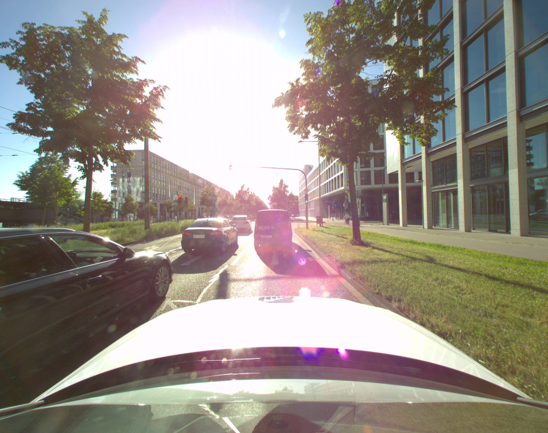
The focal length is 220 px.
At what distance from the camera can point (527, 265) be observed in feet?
18.6

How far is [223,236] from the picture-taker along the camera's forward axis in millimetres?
8747

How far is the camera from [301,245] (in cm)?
1098

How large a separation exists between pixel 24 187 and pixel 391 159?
48.1 metres

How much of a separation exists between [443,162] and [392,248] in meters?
21.1

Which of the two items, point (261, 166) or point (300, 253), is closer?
point (300, 253)

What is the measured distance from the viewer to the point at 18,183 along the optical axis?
95.7 ft

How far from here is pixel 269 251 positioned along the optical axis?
920cm

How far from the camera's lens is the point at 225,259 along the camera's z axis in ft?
25.1

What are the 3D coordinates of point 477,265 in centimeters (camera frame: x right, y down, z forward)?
(538, 126, 592)

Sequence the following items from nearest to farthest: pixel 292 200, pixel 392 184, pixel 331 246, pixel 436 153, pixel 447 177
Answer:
1. pixel 331 246
2. pixel 436 153
3. pixel 447 177
4. pixel 392 184
5. pixel 292 200

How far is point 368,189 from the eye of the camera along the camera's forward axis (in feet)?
161

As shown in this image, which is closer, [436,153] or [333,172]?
[436,153]

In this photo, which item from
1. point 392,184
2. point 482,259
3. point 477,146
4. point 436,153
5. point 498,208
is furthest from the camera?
point 392,184

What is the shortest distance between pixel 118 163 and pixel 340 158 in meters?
11.9

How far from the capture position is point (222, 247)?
28.7 ft

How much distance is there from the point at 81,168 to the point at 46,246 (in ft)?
36.0

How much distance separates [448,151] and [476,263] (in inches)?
697

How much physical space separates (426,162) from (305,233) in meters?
14.8

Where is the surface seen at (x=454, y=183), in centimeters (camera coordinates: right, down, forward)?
(1653, -297, 2029)

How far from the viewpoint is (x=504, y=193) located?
15.8 metres

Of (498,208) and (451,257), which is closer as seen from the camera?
(451,257)

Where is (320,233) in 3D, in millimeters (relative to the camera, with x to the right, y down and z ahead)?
(3280, 1151, 15649)
